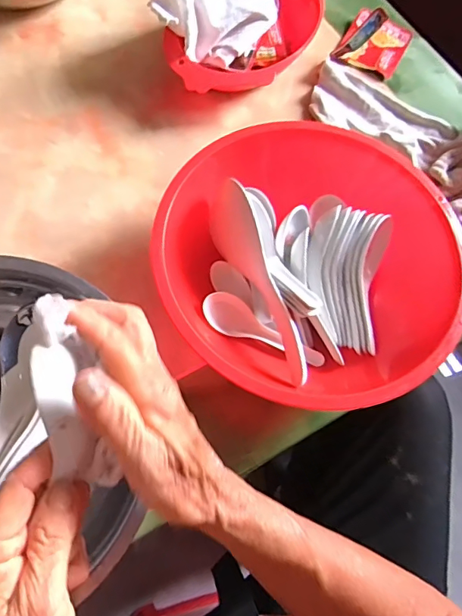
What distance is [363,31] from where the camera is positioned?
562mm

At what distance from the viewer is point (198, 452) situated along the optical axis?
244mm

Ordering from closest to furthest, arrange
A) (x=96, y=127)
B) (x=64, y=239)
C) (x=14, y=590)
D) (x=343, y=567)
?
(x=14, y=590), (x=343, y=567), (x=64, y=239), (x=96, y=127)

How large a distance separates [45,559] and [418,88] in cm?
59.3

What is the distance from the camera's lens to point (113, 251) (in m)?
0.45

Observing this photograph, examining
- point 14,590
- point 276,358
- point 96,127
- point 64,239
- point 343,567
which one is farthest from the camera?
point 96,127

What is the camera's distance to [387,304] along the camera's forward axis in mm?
461

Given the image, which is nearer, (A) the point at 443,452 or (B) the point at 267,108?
(A) the point at 443,452

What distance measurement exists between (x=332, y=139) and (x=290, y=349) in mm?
200

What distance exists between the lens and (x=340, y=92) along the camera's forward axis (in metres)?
0.55

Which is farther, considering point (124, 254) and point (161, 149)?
point (161, 149)

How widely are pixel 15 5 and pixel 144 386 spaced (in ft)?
1.71

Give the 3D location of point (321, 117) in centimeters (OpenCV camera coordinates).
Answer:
(9.3, -20.3, 53.0)

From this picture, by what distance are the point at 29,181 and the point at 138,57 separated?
20.2 cm

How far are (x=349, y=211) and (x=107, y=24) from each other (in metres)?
0.37

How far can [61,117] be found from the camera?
49.6 centimetres

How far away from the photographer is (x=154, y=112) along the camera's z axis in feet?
1.71

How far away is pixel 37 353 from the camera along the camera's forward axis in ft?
0.76

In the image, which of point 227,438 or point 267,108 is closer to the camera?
point 227,438

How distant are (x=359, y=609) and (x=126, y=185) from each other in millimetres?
404

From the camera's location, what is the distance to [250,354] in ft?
1.34

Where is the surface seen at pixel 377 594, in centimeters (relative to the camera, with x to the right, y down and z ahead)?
(8.7, 17.4, 29.8)

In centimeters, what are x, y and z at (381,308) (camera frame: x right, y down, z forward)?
(13.8, 0.1, 46.6)
